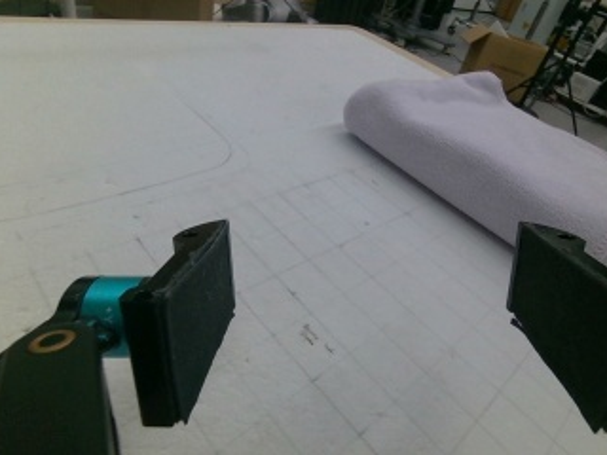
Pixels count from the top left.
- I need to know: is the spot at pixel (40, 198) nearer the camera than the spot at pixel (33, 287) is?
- no
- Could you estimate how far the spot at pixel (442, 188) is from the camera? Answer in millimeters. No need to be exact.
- approximately 251 millimetres
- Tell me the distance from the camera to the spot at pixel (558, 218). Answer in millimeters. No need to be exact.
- approximately 209 millimetres
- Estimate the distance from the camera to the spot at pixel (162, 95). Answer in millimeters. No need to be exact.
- approximately 288 millimetres
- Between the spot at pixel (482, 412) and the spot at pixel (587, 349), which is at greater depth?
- the spot at pixel (482, 412)
